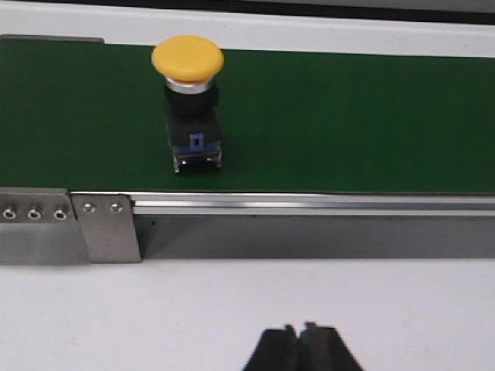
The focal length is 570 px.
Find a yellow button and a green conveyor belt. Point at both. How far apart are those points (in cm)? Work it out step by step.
Yellow button: pixel (184, 57), depth ≈ 31.7 cm
Green conveyor belt: pixel (68, 115), depth ≈ 38.0 cm
Difference across the image ≈ 9.1 cm
Depth difference = 38.0 - 31.7 = 6.3 cm
Straight-line distance = sqrt(difference across the image^2 + depth difference^2) = sqrt(9.1^2 + 6.3^2) = 11.1 cm
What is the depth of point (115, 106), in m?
0.390
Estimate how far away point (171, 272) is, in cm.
39.3
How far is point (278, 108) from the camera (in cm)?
40.4
